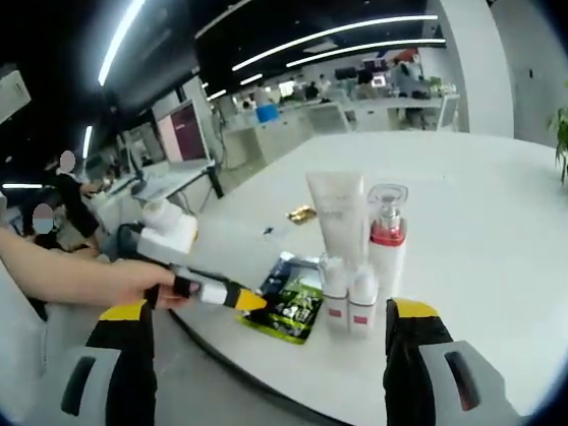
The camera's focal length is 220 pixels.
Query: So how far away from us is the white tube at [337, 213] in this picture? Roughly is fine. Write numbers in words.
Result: Two hundred twenty-two millimetres.
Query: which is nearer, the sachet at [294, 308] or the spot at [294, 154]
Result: The sachet at [294, 308].
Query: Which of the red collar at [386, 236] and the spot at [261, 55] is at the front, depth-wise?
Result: The red collar at [386, 236].
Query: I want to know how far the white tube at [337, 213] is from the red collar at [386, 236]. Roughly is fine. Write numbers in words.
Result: Fifty-seven millimetres.
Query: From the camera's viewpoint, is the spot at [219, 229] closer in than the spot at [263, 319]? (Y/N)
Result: N.
